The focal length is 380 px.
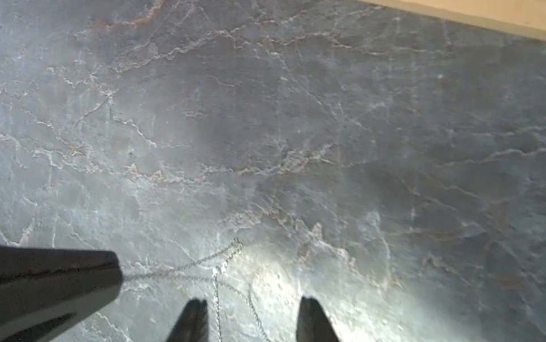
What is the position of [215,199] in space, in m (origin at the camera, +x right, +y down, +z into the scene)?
(-0.031, 0.013, 0.202)

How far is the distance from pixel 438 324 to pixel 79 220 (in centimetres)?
22.6

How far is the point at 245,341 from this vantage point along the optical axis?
0.631 feet

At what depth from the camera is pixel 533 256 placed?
0.134m

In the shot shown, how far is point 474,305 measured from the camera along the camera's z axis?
14.3cm

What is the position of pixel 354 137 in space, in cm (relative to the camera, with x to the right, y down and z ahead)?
(3.4, -1.4, 16.3)

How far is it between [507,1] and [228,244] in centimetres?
15.0

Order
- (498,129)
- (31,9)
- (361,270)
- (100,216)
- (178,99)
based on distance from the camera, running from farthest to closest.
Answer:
1. (31,9)
2. (100,216)
3. (178,99)
4. (361,270)
5. (498,129)

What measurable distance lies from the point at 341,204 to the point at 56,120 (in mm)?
237

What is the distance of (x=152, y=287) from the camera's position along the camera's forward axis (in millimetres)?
225

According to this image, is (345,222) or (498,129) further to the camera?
(345,222)

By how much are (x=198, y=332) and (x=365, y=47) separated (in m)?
0.122

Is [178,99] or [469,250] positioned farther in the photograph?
[178,99]

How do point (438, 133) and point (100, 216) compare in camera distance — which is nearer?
point (438, 133)

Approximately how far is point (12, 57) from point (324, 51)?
0.316m

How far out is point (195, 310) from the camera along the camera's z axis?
96 mm

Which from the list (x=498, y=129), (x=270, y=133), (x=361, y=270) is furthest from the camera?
(x=270, y=133)

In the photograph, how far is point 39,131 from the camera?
0.298 m

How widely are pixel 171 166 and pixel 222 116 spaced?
4.5 cm

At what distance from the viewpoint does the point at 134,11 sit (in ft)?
0.786

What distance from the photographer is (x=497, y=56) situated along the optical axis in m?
0.136

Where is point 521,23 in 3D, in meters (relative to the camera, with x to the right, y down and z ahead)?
(0.080, -0.045, 0.123)

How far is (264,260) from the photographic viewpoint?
18.7cm
